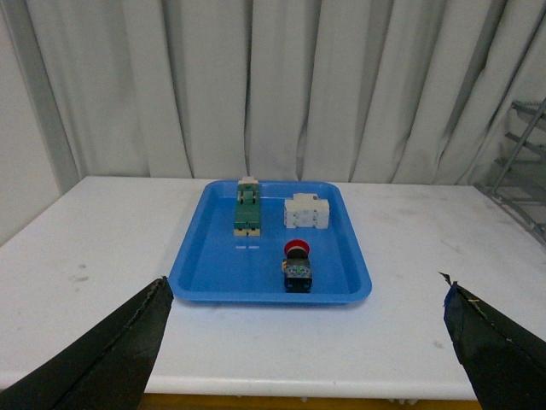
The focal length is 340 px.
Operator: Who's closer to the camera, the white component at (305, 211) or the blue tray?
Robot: The blue tray.
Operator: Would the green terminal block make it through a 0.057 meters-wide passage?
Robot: Yes.
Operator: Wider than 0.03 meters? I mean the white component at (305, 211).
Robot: Yes.
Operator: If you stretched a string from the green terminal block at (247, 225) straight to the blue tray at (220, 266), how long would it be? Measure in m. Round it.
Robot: Roughly 0.09 meters.
